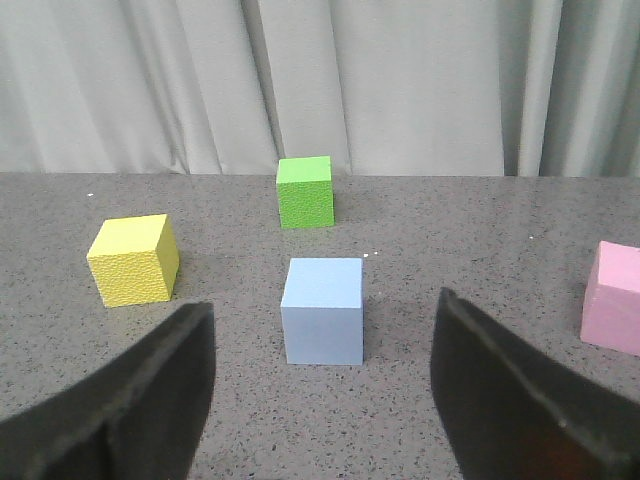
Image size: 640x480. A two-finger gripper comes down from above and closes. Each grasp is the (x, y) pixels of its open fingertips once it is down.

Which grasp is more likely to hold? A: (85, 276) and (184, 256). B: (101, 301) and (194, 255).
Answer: A

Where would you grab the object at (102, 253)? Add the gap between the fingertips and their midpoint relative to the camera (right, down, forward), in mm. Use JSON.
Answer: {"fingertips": [[89, 278], [178, 237]], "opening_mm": 90, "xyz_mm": [-179, 38, 479]}

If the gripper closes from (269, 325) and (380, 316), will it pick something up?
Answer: Yes

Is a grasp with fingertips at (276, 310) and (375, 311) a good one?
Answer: Yes

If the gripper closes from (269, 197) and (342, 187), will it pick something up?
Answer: Yes

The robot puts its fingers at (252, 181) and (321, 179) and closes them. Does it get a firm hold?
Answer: No

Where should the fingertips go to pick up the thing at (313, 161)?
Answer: [[271, 195], [340, 190]]

